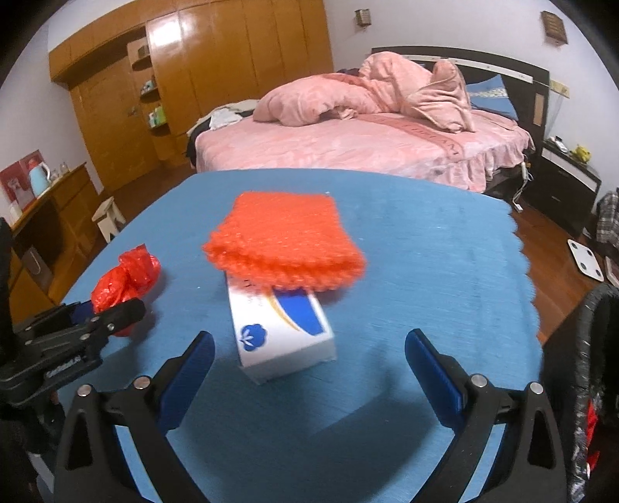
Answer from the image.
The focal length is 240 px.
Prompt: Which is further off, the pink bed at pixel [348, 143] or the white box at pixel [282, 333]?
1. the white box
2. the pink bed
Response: 2

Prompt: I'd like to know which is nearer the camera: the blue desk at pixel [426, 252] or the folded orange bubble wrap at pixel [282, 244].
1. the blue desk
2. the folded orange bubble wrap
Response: 2

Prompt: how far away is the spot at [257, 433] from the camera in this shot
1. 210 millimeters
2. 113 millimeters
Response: 2

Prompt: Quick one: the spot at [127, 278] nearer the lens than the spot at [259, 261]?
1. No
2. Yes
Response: 1

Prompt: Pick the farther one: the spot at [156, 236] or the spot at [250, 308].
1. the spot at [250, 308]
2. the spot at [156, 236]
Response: 2

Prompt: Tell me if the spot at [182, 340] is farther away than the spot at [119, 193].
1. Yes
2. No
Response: 2

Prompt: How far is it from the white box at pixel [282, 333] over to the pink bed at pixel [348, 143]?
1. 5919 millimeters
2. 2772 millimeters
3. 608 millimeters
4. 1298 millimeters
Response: 3

